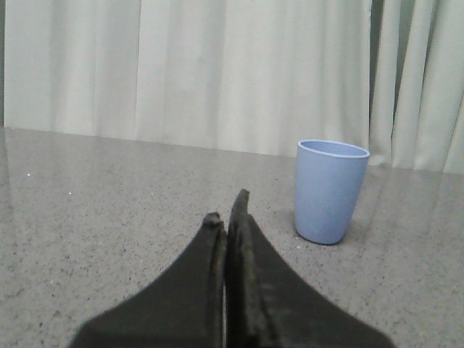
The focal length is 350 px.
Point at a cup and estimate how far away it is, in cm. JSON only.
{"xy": [330, 167], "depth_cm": 37.1}
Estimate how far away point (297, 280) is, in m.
0.080
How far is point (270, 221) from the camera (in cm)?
45.4
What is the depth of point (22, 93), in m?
0.783
